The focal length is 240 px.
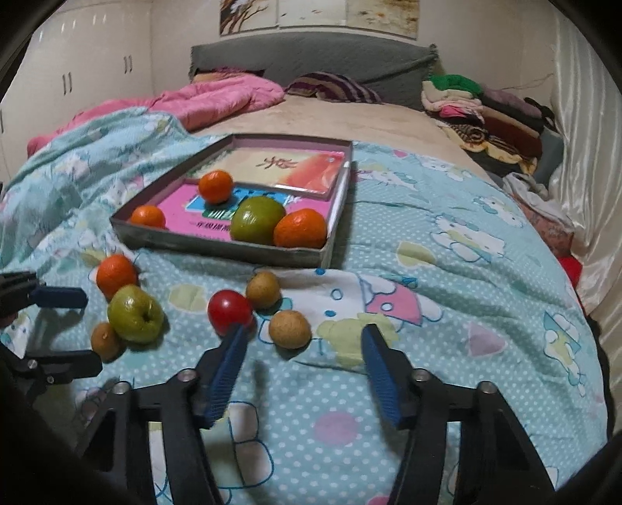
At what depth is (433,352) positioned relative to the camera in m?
0.126

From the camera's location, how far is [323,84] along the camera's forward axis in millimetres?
1160

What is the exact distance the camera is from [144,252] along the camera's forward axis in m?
0.178

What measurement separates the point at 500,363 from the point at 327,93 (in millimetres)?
1496

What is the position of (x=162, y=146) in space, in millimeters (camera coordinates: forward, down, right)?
(438, -280, -338)

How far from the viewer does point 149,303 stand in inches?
5.29

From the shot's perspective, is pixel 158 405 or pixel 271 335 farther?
pixel 271 335

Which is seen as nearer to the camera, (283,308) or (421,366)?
(421,366)

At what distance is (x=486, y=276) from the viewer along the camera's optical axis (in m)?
0.172

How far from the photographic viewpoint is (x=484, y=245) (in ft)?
0.693

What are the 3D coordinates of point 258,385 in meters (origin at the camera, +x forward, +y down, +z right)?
(0.122, 0.068, -0.027)

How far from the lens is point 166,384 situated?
6.5cm

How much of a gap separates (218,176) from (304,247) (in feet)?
0.476

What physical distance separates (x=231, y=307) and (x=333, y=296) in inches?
2.54

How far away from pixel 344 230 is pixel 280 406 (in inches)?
6.45

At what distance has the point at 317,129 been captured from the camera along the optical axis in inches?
21.35

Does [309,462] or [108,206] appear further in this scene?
[108,206]

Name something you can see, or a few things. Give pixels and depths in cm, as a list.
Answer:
- tray (218, 245): 16.2 cm
- bed quilt (467, 295): 14.6 cm
